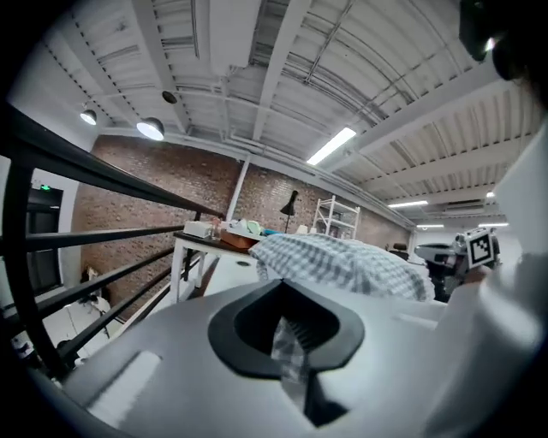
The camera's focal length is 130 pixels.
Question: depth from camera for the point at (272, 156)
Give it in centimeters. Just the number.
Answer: 290.6

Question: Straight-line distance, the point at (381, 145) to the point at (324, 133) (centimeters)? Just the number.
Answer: 99.7

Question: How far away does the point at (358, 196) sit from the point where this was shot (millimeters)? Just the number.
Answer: 3885

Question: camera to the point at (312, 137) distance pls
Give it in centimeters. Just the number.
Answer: 246.1

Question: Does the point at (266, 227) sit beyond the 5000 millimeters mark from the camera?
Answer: no

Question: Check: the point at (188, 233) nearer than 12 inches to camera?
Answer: no

